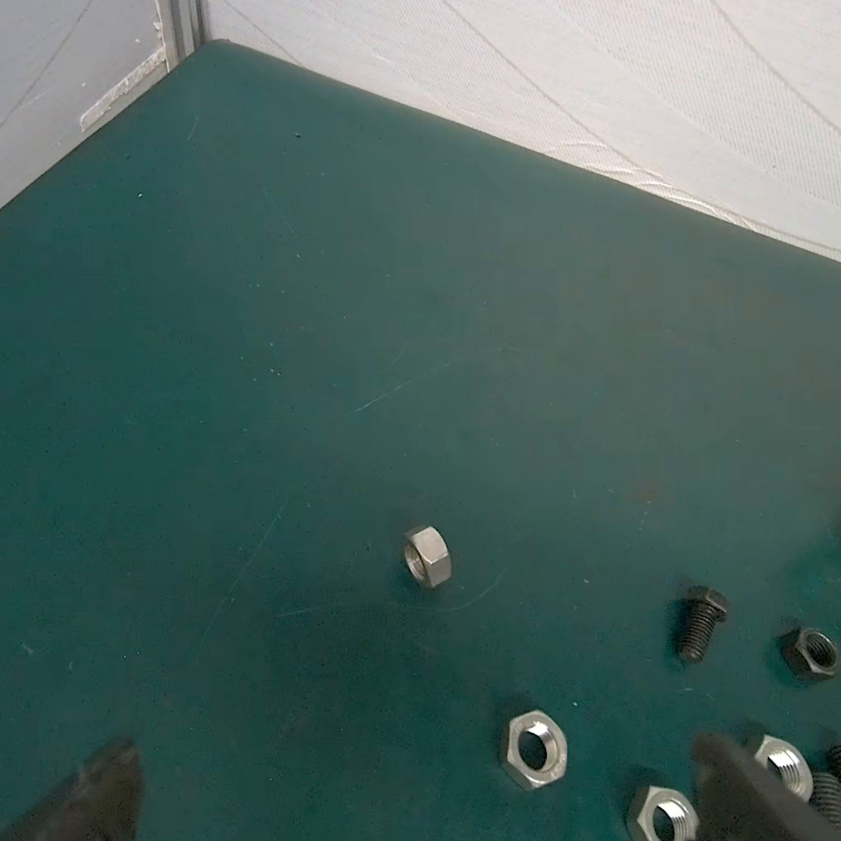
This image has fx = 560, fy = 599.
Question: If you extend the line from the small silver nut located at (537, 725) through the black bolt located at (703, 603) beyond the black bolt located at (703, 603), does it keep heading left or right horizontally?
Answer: Right.

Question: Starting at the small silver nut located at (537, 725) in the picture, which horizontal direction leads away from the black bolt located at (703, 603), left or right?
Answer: Left.

